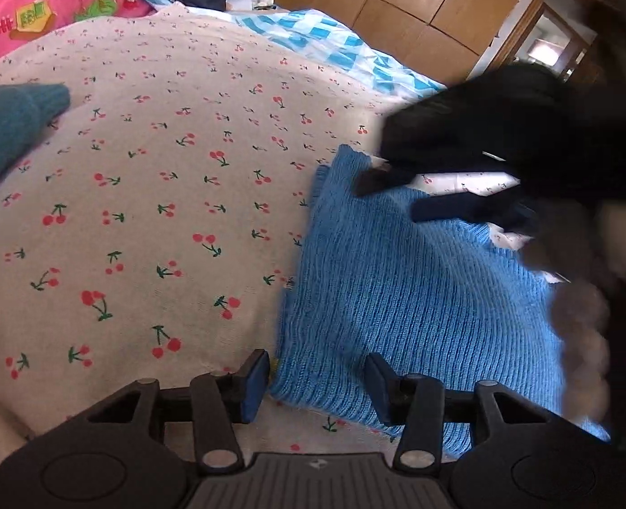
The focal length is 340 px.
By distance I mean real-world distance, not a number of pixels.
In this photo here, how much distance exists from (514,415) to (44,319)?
0.563ft

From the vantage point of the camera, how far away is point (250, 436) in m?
0.122

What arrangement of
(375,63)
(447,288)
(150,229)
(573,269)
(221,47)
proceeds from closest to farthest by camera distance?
(573,269), (150,229), (447,288), (221,47), (375,63)

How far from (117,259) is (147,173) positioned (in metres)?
0.073

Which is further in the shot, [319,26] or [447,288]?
[319,26]

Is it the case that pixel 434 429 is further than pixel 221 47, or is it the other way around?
pixel 221 47

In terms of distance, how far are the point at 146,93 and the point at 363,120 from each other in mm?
255

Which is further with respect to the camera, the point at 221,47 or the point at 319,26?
the point at 319,26

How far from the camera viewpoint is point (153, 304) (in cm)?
13.9

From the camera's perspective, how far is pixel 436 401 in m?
0.079

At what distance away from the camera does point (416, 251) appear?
208mm

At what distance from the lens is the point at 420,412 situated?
0.075 m

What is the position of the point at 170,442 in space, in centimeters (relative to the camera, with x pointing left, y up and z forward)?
(5.2, -6.7, 9.9)

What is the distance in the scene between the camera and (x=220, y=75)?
0.334 meters

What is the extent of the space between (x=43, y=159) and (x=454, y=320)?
0.285 meters

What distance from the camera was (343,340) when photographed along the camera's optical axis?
0.503ft

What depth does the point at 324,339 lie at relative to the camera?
0.150 m

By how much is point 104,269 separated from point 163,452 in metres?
0.112

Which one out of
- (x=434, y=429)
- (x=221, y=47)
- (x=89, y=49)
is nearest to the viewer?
(x=434, y=429)

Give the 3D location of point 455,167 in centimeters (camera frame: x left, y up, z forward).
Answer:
(-6.0, 3.8, 13.1)

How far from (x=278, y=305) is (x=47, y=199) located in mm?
149

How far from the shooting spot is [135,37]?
33.8 cm

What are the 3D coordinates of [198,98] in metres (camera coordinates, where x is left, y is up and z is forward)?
(0.106, 0.147, 0.277)
